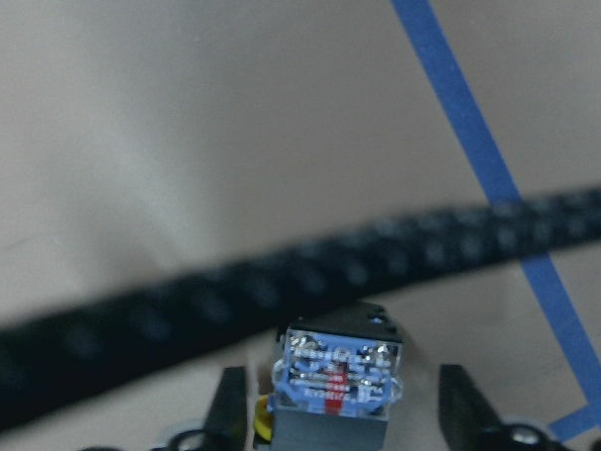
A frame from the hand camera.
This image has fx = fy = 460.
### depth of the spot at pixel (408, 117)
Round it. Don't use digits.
Fourteen centimetres.

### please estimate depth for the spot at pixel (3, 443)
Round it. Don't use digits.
Sixteen centimetres.

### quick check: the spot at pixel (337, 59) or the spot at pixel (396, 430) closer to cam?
The spot at pixel (337, 59).

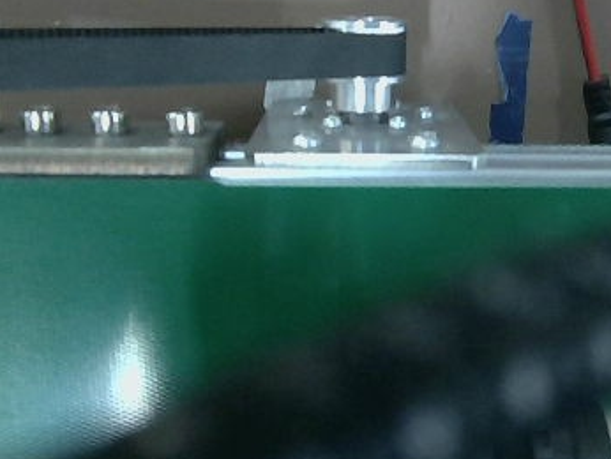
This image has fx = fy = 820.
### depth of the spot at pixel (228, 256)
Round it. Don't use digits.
Seventeen centimetres.

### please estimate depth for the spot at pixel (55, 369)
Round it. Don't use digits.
Eighteen centimetres.

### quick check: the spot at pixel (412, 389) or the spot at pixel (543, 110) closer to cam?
The spot at pixel (412, 389).

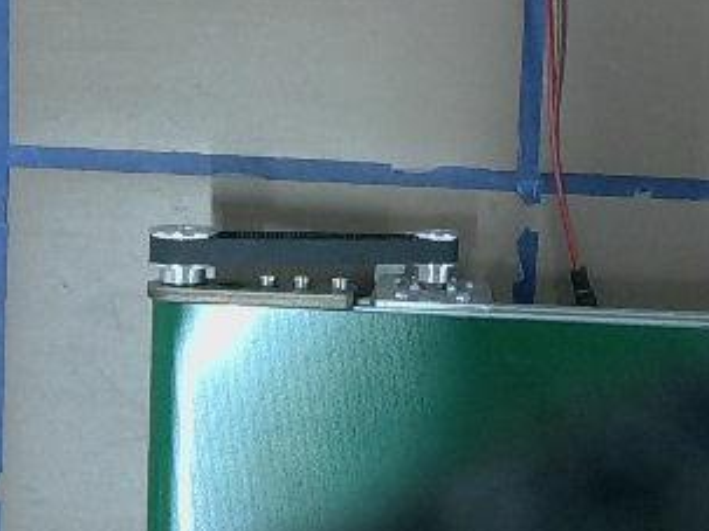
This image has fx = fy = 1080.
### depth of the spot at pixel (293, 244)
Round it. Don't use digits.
Forty-four centimetres.

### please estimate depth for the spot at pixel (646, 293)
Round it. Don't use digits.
Forty-nine centimetres.

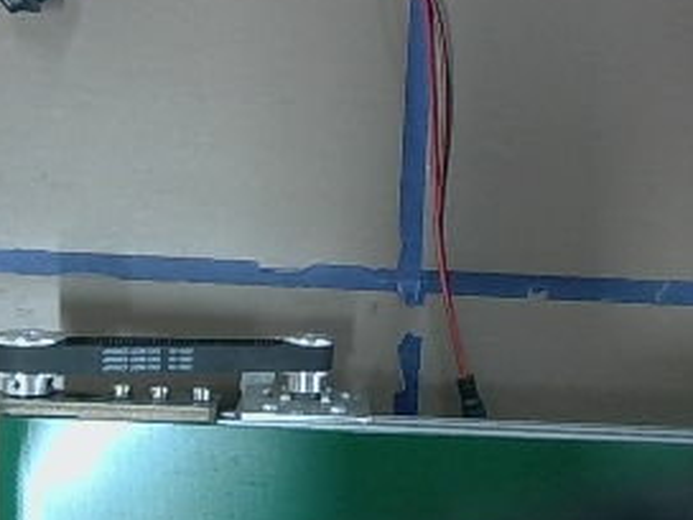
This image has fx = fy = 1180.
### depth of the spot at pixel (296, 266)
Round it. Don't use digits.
Forty-eight centimetres.

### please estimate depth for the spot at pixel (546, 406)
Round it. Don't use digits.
Forty-nine centimetres.

